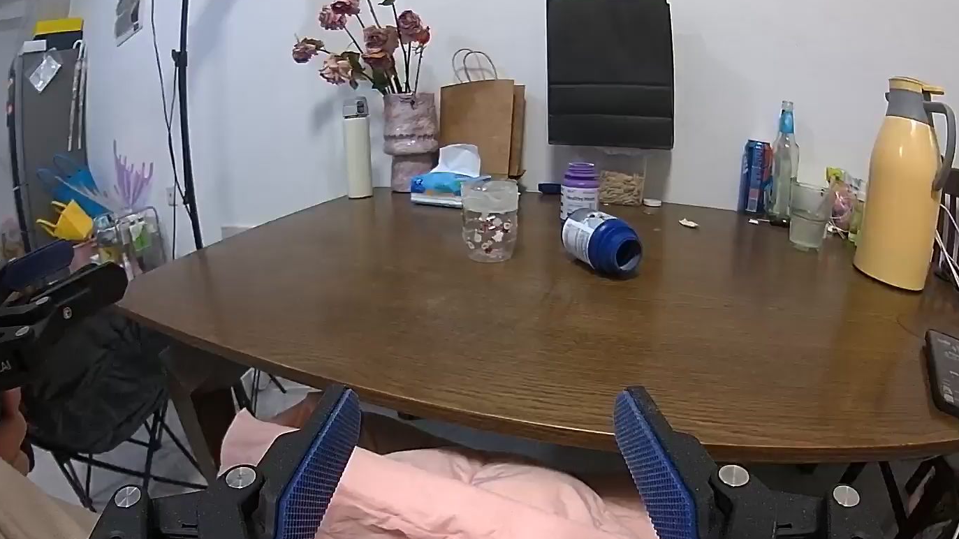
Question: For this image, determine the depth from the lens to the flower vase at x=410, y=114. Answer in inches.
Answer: About 36.0 inches.

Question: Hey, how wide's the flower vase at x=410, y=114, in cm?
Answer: About 12.6 centimeters.

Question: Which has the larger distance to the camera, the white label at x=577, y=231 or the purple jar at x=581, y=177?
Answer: The purple jar.

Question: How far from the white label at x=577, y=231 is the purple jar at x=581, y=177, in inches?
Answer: About 7.9 inches.

